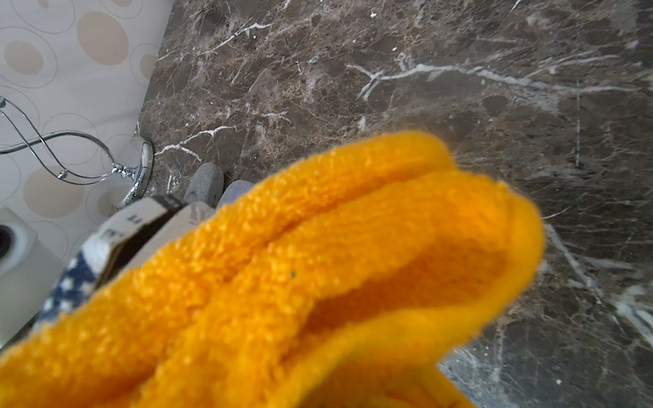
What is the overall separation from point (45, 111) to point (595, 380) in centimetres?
85.1

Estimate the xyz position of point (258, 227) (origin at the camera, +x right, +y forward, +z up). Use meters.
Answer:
(-0.014, 0.061, -0.004)

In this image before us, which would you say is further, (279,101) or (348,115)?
(279,101)

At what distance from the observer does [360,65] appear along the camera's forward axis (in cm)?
33.3

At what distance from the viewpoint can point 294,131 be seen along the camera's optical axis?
36.6 cm

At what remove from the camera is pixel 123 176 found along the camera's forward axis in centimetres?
56.7

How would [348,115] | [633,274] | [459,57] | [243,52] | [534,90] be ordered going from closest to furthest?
[633,274] → [534,90] → [459,57] → [348,115] → [243,52]

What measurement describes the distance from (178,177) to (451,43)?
0.432 m

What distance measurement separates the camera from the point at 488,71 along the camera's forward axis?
26.3 centimetres

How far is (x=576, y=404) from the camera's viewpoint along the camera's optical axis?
0.652 ft

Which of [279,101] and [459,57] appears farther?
[279,101]

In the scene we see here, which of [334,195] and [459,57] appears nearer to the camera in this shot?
[334,195]

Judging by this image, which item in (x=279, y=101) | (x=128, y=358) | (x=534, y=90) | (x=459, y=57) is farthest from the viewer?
(x=279, y=101)

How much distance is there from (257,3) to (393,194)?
1.717ft

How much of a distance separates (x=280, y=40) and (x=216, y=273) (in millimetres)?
430

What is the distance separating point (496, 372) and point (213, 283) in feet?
0.749

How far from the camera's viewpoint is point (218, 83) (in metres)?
0.485

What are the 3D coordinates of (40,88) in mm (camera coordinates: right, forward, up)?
(-579, 533, 219)

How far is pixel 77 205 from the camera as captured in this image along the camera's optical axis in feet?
1.995

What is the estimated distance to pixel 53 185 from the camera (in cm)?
56.9

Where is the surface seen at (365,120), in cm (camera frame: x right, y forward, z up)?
(3.8, 31.5, 8.1)

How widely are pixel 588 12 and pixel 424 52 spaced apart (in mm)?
112

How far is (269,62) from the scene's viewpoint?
0.421 metres
